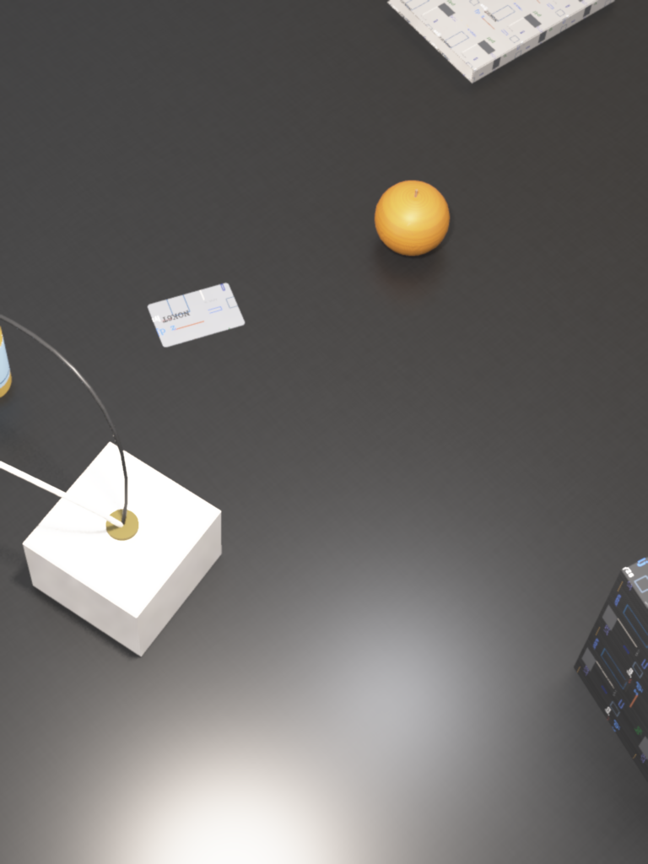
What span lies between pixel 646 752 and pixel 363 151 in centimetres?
72.0

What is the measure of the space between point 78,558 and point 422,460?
35.9 cm

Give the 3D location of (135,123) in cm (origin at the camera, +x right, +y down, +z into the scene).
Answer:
(-20.4, -33.3, 175.0)

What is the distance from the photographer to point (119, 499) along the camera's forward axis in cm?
142.0

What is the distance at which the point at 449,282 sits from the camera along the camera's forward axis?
5.464 ft

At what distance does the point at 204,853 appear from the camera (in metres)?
1.36

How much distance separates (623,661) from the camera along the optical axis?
1.35 meters

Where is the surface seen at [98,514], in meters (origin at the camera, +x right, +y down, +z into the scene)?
(-0.189, 0.069, 1.359)

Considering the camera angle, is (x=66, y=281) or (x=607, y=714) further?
(x=66, y=281)

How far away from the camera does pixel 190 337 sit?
1.61m

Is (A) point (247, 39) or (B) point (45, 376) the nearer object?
(B) point (45, 376)

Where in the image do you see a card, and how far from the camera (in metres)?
[196,315], 1.628 metres

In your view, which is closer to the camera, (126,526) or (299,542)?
(126,526)

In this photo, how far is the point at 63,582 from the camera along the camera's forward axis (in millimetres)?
1410

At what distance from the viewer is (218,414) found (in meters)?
1.57

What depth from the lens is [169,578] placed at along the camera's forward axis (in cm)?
139.0

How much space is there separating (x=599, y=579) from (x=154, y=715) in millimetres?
428

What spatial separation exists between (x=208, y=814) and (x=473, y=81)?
0.88 m
